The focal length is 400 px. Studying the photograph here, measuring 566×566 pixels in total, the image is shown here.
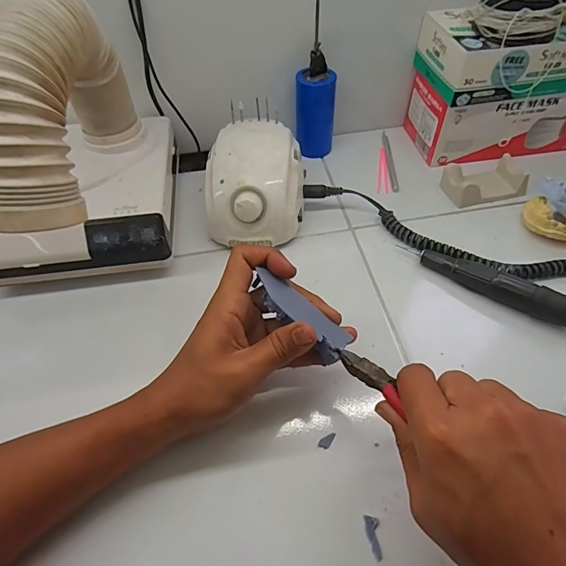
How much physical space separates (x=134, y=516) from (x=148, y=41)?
457mm

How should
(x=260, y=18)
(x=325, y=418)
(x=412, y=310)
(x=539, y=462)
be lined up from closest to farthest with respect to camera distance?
(x=539, y=462) → (x=325, y=418) → (x=412, y=310) → (x=260, y=18)

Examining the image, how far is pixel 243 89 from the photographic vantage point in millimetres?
481

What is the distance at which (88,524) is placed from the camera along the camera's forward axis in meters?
0.28

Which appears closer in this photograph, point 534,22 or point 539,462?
point 539,462

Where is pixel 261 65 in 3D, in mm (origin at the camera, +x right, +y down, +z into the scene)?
(-26, -256, 470)

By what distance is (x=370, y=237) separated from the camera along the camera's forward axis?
452 millimetres

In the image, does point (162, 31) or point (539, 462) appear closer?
point (539, 462)

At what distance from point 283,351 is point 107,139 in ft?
1.03

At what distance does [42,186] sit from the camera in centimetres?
24.8

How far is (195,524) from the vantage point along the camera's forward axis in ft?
0.97

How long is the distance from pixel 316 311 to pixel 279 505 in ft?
0.49

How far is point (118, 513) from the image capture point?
0.939 feet

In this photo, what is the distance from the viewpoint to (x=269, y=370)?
0.29 metres

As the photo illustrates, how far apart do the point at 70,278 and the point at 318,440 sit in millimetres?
293

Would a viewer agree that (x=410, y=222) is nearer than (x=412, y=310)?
No

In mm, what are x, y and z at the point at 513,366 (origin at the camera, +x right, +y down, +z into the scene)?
(201, 73, 348)

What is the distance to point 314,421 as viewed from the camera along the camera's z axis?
0.33 metres

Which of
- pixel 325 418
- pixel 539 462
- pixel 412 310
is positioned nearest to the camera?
pixel 539 462

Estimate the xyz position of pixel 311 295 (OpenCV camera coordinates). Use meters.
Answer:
(0.022, 0.010, 0.319)

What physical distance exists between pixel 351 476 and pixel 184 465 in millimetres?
129

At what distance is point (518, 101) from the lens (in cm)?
46.0

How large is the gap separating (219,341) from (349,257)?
20.3 centimetres
